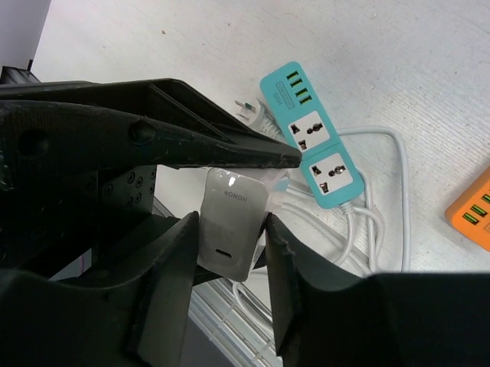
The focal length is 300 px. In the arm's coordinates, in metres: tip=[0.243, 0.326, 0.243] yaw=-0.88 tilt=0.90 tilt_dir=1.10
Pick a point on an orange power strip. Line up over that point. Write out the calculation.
Orange power strip: pixel (468, 214)
Spot straight below the gripper: (232, 221)
Offset right in the picture ≈ 0.135 m
Offset up in the picture ≈ -0.016 m, after correcting for the viewing angle (in raw pixels, the point is above the landing spot)
Picture right, in the arm's axes = (cos(yaw), sin(yaw)) = (cos(-0.88), sin(-0.88)) = (0.637, -0.771)
Picture up, in the arm's axes = (-sin(yaw), cos(yaw)) = (0.771, 0.637)
Move = offset right × picture right + offset up × picture up = 0.135 × (0.637, -0.771) + (-0.016) × (0.771, 0.637) = (0.074, -0.114) m
New position = tip + move = (0.243, 0.326) + (0.074, -0.114) = (0.317, 0.212) m
Length of the move = √(0.074² + (-0.114)²) = 0.136 m
Lined up to begin with (within 0.02 m)? 0.136 ≥ 0.02, so no
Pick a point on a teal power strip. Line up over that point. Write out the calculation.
Teal power strip: pixel (331, 173)
Spot straight below the gripper: (232, 221)
Offset right in the picture ≈ 0.014 m
Offset up in the picture ≈ 0.018 m
Picture right, in the arm's axes = (cos(yaw), sin(yaw)) = (cos(-0.88), sin(-0.88)) = (0.637, -0.771)
Picture up, in the arm's axes = (-sin(yaw), cos(yaw)) = (0.771, 0.637)
Move = offset right × picture right + offset up × picture up = 0.014 × (0.637, -0.771) + 0.018 × (0.771, 0.637) = (0.023, 0.001) m
New position = tip + move = (0.243, 0.326) + (0.023, 0.001) = (0.266, 0.327) m
Length of the move = √(0.023² + 0.001²) = 0.023 m
Lined up to begin with (within 0.02 m)? 0.023 ≥ 0.02, so no
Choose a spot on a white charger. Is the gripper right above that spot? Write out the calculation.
White charger: pixel (240, 196)
Spot straight below the gripper: (232, 221)
Offset right in the picture ≈ 0.013 m
Offset up in the picture ≈ 0.014 m
Picture right, in the arm's axes = (cos(yaw), sin(yaw)) = (cos(-0.88), sin(-0.88)) = (0.637, -0.771)
Picture up, in the arm's axes = (-sin(yaw), cos(yaw)) = (0.771, 0.637)
Move = offset right × picture right + offset up × picture up = 0.013 × (0.637, -0.771) + 0.014 × (0.771, 0.637) = (0.019, -0.001) m
New position = tip + move = (0.243, 0.326) + (0.019, -0.001) = (0.262, 0.325) m
Length of the move = √(0.019² + (-0.001)²) = 0.019 m
Lined up (within 0.02 m)? 0.019 < 0.02, so yes
